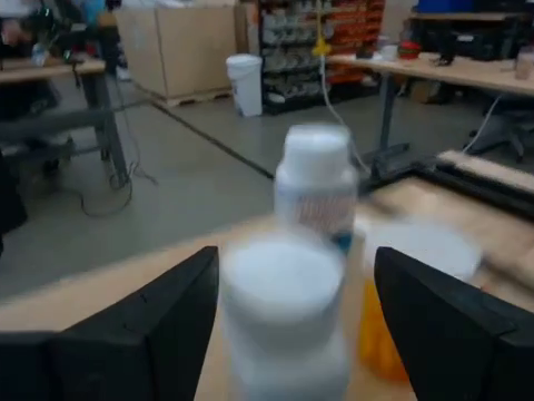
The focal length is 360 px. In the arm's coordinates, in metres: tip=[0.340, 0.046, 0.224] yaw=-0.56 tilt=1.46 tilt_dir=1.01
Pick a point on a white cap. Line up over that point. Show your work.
White cap: pixel (317, 140)
Spot straight below the gripper: (300, 285)
Offset right in the image ~ 0.018 m
Offset up in the image ~ 0.121 m
Image right, in the arm's axes = (cos(yaw), sin(yaw)) = (cos(-0.56), sin(-0.56)) = (0.847, -0.531)
Image up, in the arm's axes = (-sin(yaw), cos(yaw)) = (0.531, 0.847)
Move = offset right * image right + offset up * image up = 0.018 * (0.847, -0.531) + 0.121 * (0.531, 0.847) = (0.079, 0.093) m
New position = tip + move = (0.340, 0.046) + (0.079, 0.093) = (0.419, 0.139) m
Distance to move = sqrt(0.079**2 + 0.093**2) = 0.122 m
Lined up to begin with (within 0.02 m)? 0.122 >= 0.02, so no
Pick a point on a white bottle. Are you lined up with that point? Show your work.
White bottle: pixel (317, 174)
Spot straight below the gripper: (300, 285)
Offset right in the image ~ 0.019 m
Offset up in the image ~ 0.110 m
Image right, in the arm's axes = (cos(yaw), sin(yaw)) = (cos(-0.56), sin(-0.56)) = (0.847, -0.531)
Image up, in the arm's axes = (-sin(yaw), cos(yaw)) = (0.531, 0.847)
Move = offset right * image right + offset up * image up = 0.019 * (0.847, -0.531) + 0.110 * (0.531, 0.847) = (0.075, 0.083) m
New position = tip + move = (0.340, 0.046) + (0.075, 0.083) = (0.415, 0.129) m
Distance to move = sqrt(0.075**2 + 0.083**2) = 0.112 m
Lined up (within 0.02 m)? 0.112 >= 0.02, so no
